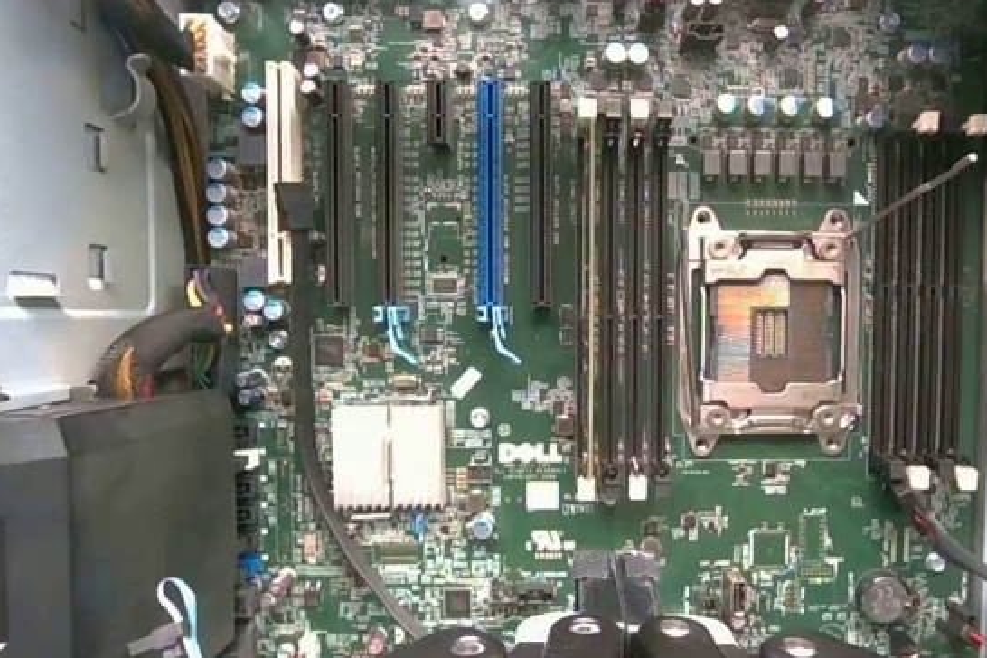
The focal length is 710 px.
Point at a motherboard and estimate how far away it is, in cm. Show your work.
Pixel: (622, 326)
Edge pixels: (243, 309), (977, 301)
Apparent size = sqrt((977 - 243)^2 + (309 - 301)^2) = 734 px
Actual size: about 30.5 cm
Distance = focal length * actual size / apparent size = 710 * 30.5 / 734 = 29.5 cm
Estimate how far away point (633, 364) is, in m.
0.295
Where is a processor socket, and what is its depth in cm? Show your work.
Pixel: (772, 308)
Edge pixels: (770, 232), (770, 432)
Apparent size = 432 - 232 = 200 px
Actual size: about 8.3 cm
Distance = focal length * actual size / apparent size = 710 * 8.3 / 200 = 29.5 cm
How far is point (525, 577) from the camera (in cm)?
30.0
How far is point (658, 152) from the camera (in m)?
0.291
